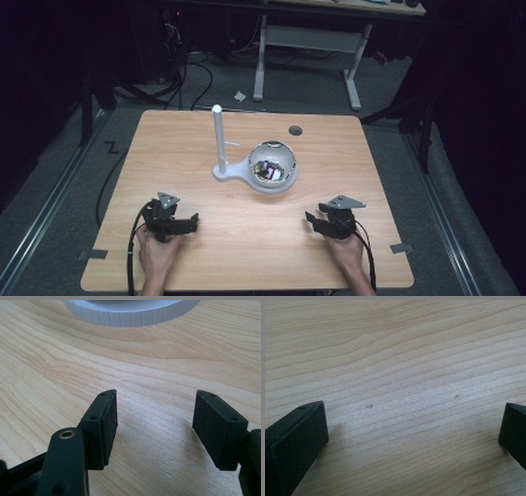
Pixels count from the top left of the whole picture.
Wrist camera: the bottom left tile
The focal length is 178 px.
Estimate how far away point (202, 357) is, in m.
0.14
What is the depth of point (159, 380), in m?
0.13
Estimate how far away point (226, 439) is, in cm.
7.1
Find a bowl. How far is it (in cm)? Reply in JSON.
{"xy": [132, 312], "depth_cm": 15.8}
